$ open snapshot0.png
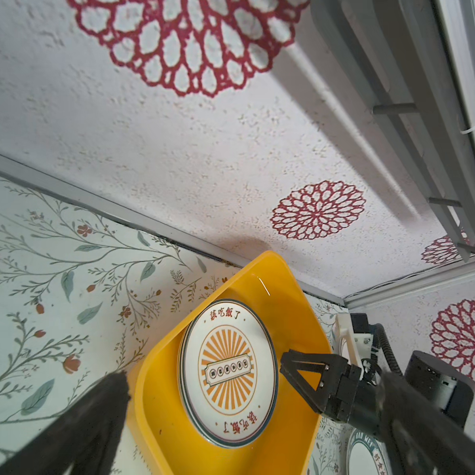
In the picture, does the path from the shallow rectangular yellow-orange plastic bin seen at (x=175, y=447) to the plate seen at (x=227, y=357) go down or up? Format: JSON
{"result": "up"}
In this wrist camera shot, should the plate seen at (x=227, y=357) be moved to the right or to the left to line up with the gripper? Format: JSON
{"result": "right"}
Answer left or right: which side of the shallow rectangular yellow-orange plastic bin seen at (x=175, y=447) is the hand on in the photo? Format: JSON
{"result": "right"}
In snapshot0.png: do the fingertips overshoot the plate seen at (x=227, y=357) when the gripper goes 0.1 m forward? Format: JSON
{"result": false}
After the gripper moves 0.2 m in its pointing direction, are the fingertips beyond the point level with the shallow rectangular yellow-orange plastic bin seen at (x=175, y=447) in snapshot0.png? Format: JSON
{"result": true}
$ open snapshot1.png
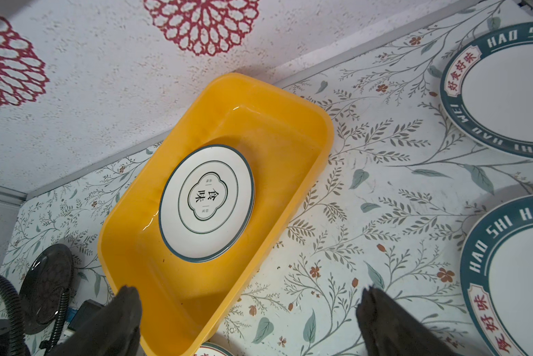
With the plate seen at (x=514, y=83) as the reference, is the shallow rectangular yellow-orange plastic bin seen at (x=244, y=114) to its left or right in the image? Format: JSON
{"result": "left"}
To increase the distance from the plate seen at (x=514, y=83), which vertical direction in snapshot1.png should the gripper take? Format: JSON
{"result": "down"}
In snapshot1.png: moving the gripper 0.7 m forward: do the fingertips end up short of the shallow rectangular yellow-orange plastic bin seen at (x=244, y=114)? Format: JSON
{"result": false}
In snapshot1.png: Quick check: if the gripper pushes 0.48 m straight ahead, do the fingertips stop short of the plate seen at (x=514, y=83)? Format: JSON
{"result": false}
